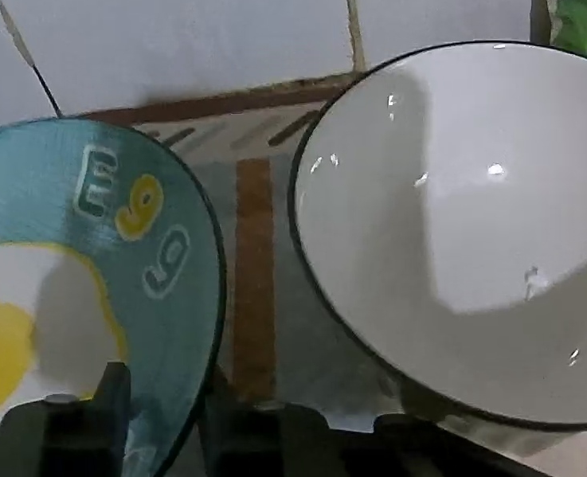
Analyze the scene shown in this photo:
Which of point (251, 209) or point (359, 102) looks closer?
point (359, 102)

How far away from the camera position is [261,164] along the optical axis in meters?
0.230

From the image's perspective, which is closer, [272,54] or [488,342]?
[488,342]

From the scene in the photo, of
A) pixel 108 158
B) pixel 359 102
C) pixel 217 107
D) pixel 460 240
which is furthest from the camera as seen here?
pixel 217 107

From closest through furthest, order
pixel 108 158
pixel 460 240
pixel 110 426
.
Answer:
pixel 110 426
pixel 460 240
pixel 108 158

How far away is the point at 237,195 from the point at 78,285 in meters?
0.068

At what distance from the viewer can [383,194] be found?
0.541ft

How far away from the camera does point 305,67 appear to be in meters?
0.268

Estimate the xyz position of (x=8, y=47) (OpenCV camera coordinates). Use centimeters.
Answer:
(-13.1, -9.2, 24.6)

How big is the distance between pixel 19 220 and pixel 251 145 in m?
0.100

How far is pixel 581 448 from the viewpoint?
0.478ft

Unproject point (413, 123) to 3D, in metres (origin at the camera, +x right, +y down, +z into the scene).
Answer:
(0.035, -0.033, 0.167)

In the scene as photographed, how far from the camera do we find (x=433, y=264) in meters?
0.179

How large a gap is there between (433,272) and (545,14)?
0.152 meters

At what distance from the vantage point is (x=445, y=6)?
9.68 inches

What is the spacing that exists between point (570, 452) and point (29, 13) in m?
0.267

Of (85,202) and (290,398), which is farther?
(85,202)

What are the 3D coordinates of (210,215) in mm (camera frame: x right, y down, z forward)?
(-24, -7, 170)

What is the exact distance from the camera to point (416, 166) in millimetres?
170

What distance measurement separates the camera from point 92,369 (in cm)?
17.1

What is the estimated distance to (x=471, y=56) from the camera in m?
0.165

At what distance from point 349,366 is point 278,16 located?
15.5cm

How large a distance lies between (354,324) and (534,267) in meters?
0.088
